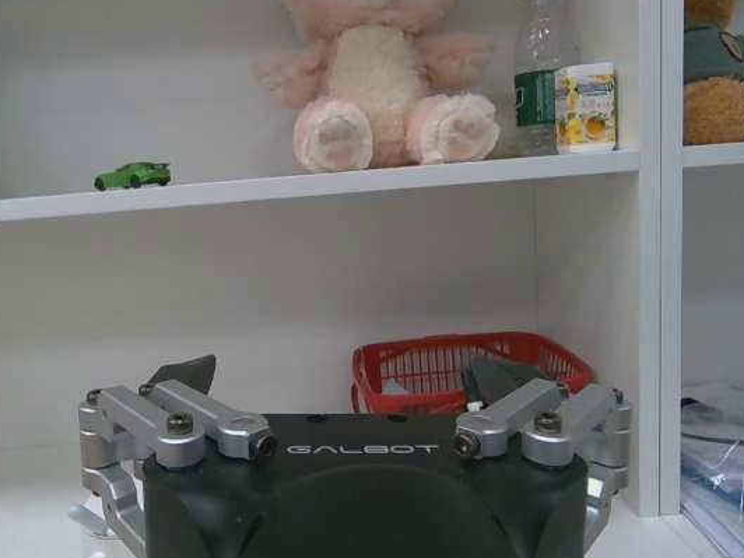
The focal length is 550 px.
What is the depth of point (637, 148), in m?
0.48
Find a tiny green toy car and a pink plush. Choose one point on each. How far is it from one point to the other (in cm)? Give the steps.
Tiny green toy car: pixel (136, 175), depth ≈ 51.6 cm
Pink plush: pixel (378, 84), depth ≈ 55.3 cm
Difference across the image ≈ 25.0 cm
Depth difference = 55.3 - 51.6 = 3.7 cm
Distance = √(difference across the image² + depth difference²) = √(25.0² + 3.7²) = 25.3 cm
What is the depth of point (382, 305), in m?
0.73
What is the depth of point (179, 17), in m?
0.68
